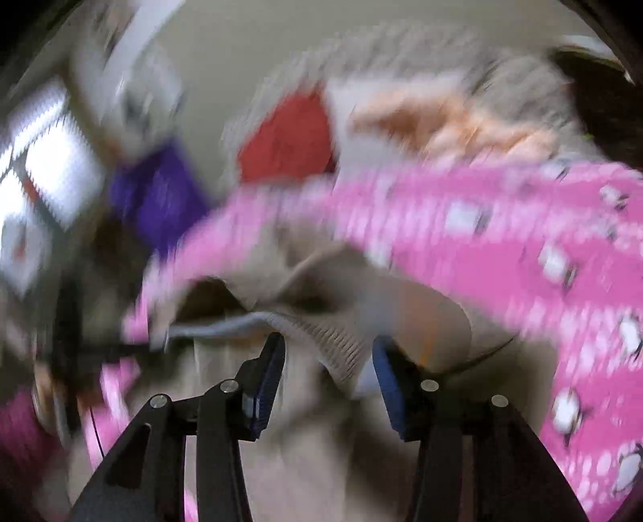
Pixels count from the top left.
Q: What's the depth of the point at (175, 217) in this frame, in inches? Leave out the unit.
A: 23.6
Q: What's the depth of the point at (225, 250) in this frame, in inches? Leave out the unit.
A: 14.4
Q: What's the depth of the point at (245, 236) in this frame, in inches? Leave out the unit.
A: 15.6
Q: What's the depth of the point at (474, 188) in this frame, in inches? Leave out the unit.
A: 10.1
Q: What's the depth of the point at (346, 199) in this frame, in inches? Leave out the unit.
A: 14.3
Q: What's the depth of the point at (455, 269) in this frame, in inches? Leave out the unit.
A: 8.1
